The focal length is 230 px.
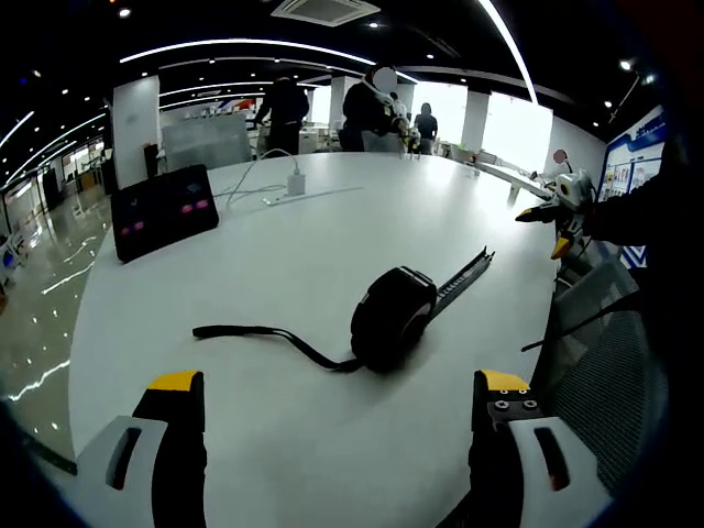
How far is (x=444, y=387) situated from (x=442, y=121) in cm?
623.2

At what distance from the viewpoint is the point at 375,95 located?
51.48 inches

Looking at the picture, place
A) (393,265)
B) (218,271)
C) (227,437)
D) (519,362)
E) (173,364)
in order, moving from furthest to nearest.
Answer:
(393,265) → (218,271) → (519,362) → (173,364) → (227,437)

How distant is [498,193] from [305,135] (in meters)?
3.280

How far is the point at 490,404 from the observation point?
7.3 centimetres

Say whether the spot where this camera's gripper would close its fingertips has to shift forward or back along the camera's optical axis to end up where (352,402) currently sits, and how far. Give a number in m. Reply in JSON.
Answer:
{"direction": "forward", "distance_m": 0.070}

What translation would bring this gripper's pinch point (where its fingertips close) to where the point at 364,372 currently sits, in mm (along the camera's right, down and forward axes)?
(14, 42, 95)

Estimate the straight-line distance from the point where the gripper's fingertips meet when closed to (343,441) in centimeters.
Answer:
9.5

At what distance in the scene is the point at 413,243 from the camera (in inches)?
16.92

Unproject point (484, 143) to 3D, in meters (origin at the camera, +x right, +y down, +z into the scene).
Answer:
(3.161, -2.866, 4.109)

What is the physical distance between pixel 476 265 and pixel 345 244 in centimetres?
23.4

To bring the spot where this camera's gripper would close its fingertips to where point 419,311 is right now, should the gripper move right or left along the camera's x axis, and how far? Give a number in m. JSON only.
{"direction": "right", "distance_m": 0.056}

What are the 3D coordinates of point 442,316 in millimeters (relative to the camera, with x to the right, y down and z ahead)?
(125, 63, 283)

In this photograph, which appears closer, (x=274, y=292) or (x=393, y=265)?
(x=274, y=292)

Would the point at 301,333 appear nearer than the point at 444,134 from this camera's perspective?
Yes

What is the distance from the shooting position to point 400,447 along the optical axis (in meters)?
0.153

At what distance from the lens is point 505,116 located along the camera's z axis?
341.6 cm

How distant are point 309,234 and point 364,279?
154 mm

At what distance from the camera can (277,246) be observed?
0.382m

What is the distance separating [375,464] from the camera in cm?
14.0

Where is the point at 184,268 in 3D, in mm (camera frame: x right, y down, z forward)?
(-262, 1, 310)

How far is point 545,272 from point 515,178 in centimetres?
252.5

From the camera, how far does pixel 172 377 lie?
74mm

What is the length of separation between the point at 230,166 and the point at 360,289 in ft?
3.162

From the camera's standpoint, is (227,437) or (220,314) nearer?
(227,437)

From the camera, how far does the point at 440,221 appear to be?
1.771 feet

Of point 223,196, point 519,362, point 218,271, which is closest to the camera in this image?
point 519,362
